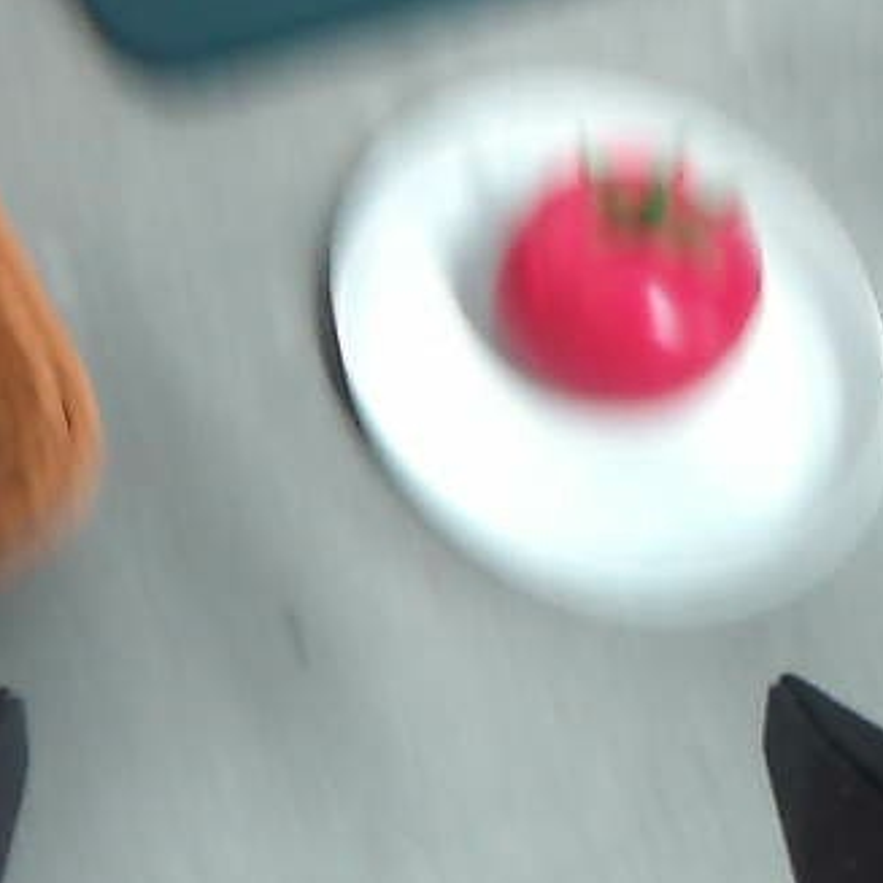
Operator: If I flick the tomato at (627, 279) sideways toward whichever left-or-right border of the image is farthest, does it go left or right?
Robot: left
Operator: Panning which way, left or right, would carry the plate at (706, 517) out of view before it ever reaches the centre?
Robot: left
